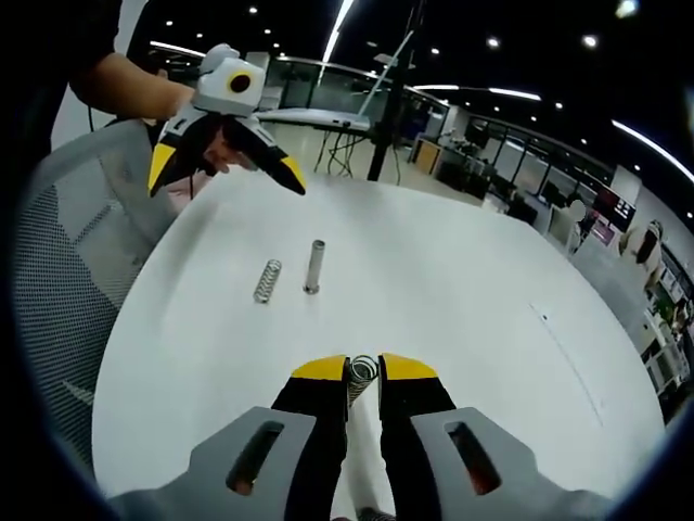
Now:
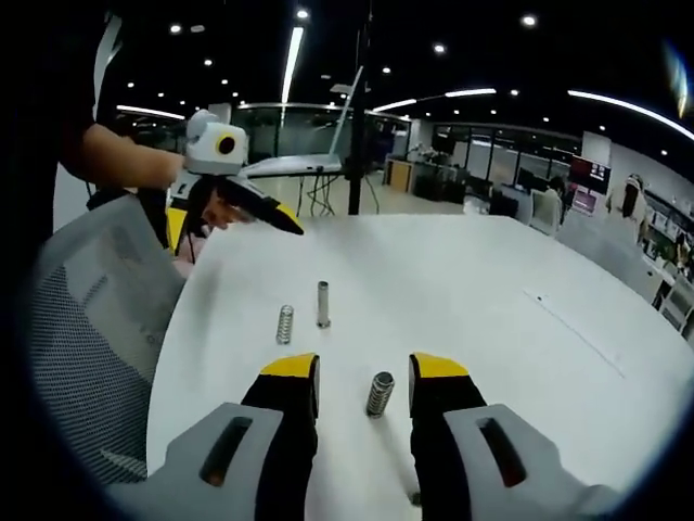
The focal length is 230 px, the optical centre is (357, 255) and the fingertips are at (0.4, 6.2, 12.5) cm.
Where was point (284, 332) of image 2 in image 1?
[264, 289]
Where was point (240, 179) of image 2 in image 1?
[250, 122]
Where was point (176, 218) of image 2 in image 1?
[161, 155]
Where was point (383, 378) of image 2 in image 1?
[362, 372]
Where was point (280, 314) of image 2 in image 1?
[265, 268]
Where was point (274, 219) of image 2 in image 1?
[277, 172]
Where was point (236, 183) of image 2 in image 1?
[245, 126]
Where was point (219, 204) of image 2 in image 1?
[223, 145]
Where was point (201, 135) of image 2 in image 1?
[215, 69]
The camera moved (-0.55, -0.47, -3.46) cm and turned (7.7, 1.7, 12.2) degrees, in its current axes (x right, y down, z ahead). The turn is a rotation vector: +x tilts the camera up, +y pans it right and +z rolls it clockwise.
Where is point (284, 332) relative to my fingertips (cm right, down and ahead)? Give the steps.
In image 1: (264, 289)
Lens distortion: small
Without the rotation = (264, 289) rotated by (-7.7, -1.7, -12.2) degrees = (266, 343)
Disparity in x = 266 − 284 = -18 px
Pixels from centre = 266 − 357 = -91 px
Depth = (focal length × move right − pixels from centre × move ahead) / disparity = (230 × (-0.55) − (-91) × (-3.46)) / (-18) = (-126.5 − 314.86) / (-18) = -441.36 / (-18) = 24.5 cm
Right of the camera ≈ -8.4 cm
Down from the camera ≈ 8.8 cm
From the fingertips = (right, down, depth) − fingertips = (-8.4, 8.8, 24.5) − (0.4, 6.2, 12.5) = (-8.8, 2.6, 12.0) cm
Between the fingers? no
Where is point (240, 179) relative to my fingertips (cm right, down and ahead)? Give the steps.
In image 1: (250, 122)
Lens distortion: too large to triangulate
Depth ≈ 25.1 cm
Right of the camera ≈ -14.7 cm
Down from the camera ≈ -9.6 cm
From the fingertips = (right, down, depth) − fingertips = (-14.7, -9.6, 25.1) − (0.4, 6.2, 12.5) = (-15.1, -15.8, 12.6) cm
Between the fingers? no
